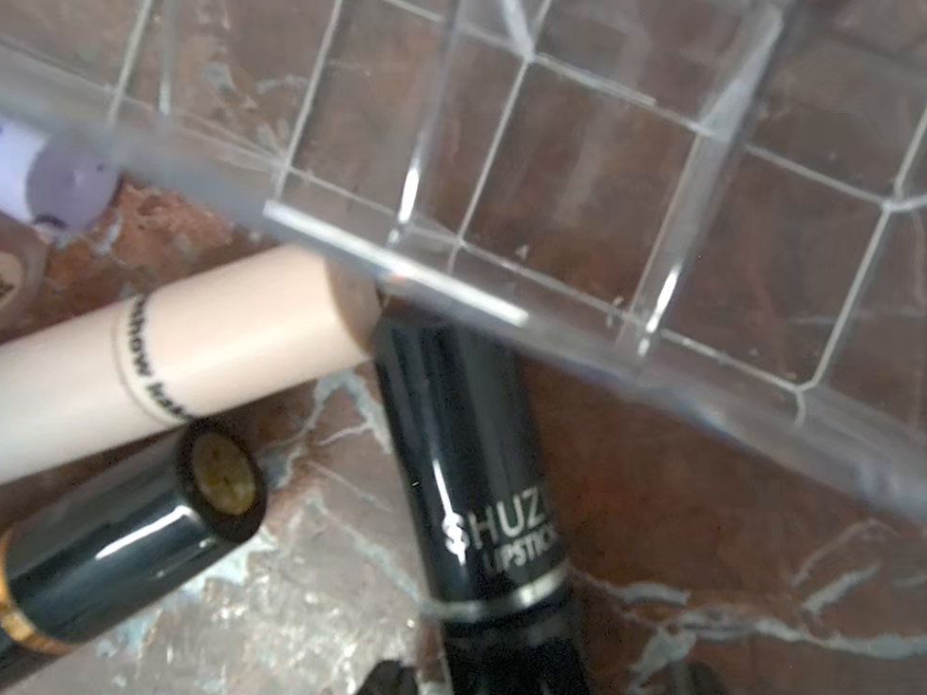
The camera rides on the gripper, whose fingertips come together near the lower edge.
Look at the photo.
1. what sideways move puts the gripper in line with the black lipstick at (460,418)? Tell me briefly.
0.011m to the left, roughly.
2. Relative to the claw's center line in the wrist camera, how far up or down is the black lipstick at (460,418)? Answer in a sentence.
Nudge it 0.039m up.
